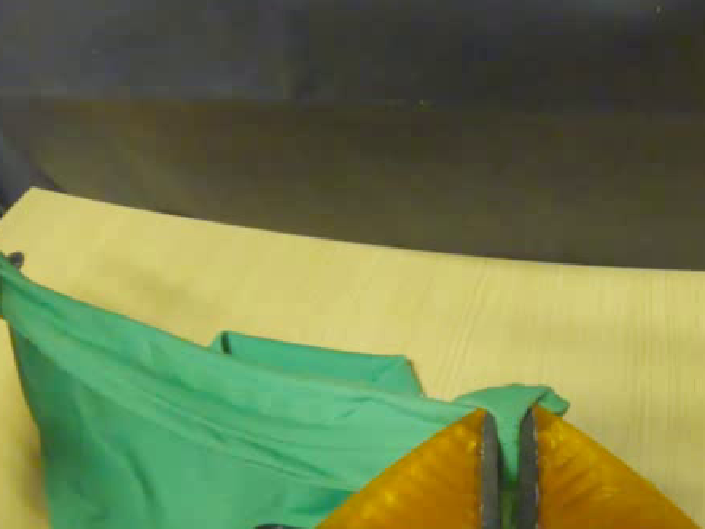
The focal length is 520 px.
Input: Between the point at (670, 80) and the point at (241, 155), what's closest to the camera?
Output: Closer: the point at (670, 80)
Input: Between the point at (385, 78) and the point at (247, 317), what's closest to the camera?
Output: Closer: the point at (385, 78)
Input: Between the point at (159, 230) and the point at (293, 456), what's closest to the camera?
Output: Closer: the point at (293, 456)
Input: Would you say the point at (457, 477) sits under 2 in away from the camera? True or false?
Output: False.
